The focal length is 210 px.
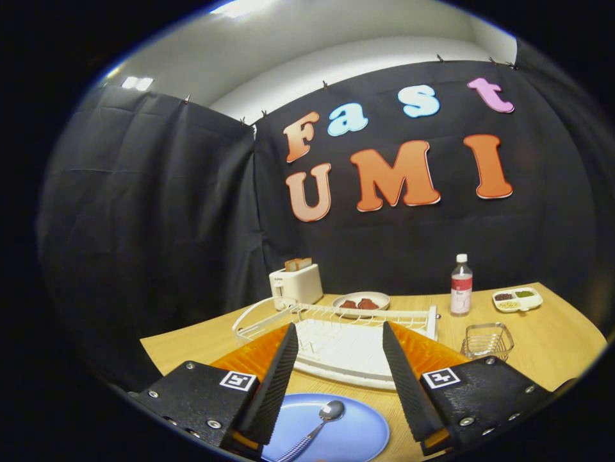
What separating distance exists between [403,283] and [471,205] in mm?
444

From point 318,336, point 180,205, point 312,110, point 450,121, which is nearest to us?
point 318,336

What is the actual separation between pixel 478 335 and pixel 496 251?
42.9 centimetres

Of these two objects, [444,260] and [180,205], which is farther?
[180,205]

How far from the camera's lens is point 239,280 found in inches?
41.02

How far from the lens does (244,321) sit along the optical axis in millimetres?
605

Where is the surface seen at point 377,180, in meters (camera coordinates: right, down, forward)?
(0.280, -0.239, 0.802)

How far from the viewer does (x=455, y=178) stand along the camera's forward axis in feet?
2.004

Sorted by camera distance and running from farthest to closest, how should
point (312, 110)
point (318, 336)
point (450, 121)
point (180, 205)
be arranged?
point (312, 110) → point (180, 205) → point (450, 121) → point (318, 336)

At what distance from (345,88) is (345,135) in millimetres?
367

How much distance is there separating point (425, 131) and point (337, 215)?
0.573 metres

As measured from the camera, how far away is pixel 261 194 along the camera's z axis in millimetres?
1210

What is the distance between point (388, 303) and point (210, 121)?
4.460ft

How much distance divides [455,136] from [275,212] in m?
0.974

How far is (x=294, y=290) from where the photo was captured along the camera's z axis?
0.643 metres

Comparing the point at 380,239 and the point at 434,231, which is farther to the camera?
the point at 380,239

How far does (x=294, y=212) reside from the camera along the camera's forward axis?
3.514 feet

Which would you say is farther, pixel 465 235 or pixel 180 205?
pixel 180 205

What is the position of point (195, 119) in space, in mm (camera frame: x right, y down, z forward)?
(-658, -712, 893)

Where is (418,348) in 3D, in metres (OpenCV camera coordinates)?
(0.061, 0.077, 0.090)

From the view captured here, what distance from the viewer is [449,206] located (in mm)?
634

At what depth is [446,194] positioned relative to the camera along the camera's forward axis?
0.637 m

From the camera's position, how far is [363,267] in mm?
849
